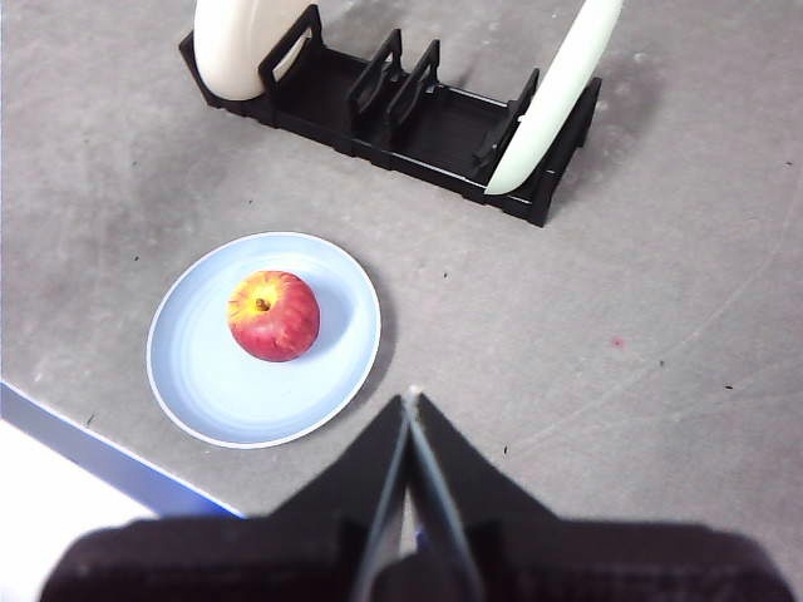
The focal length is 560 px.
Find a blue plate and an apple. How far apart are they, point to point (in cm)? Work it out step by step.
Blue plate: pixel (235, 400), depth ≈ 47.1 cm
Apple: pixel (274, 312), depth ≈ 43.4 cm
Difference in the image plane ≈ 8.5 cm
Depth difference = 47.1 - 43.4 = 3.7 cm
Straight-line distance = √(difference in the image plane² + depth difference²) = √(8.5² + 3.7²) = 9.3 cm
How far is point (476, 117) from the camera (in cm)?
59.0
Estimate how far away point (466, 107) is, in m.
0.596
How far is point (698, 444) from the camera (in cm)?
43.4
